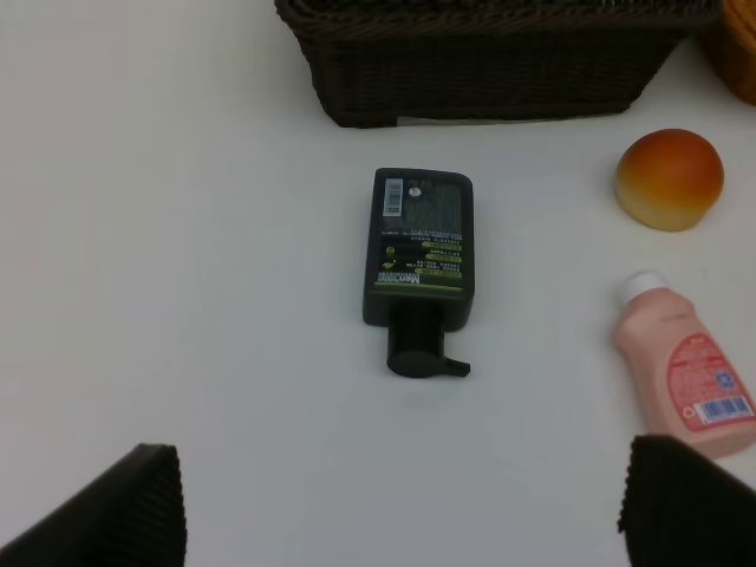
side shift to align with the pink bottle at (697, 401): 16 cm to the right.
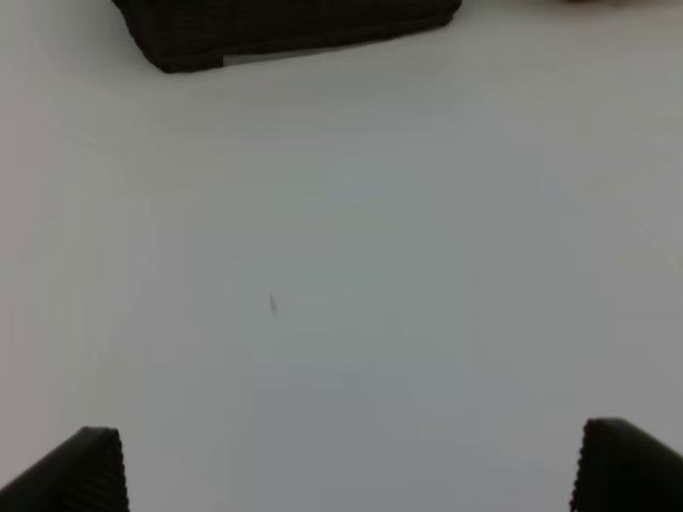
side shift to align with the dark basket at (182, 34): 10 cm to the left.
